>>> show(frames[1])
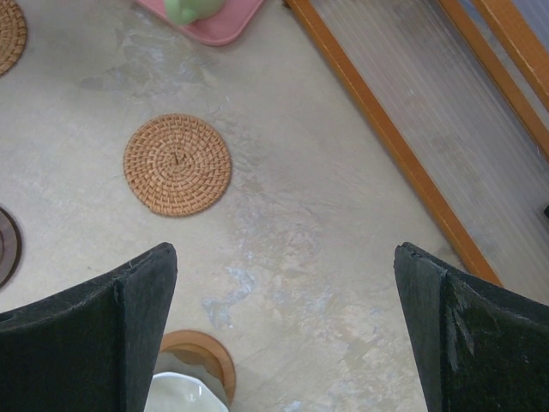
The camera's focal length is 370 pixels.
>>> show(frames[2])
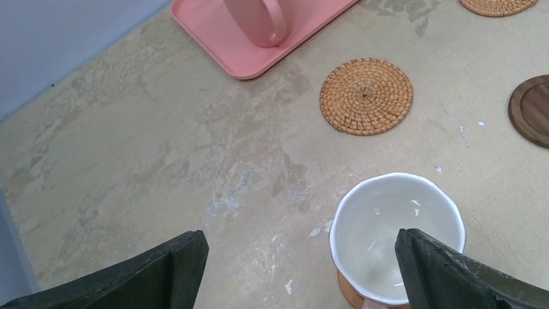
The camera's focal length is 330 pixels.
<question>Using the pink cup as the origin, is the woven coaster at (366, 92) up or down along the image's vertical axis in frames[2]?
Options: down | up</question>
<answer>down</answer>
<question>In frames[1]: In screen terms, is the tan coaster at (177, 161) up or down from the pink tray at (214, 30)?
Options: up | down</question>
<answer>down</answer>
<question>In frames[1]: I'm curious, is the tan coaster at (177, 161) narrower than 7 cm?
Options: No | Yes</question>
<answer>No</answer>
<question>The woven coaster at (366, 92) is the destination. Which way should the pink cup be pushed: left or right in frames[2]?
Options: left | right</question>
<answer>right</answer>
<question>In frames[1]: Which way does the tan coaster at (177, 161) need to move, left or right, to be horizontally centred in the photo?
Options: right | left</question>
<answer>right</answer>
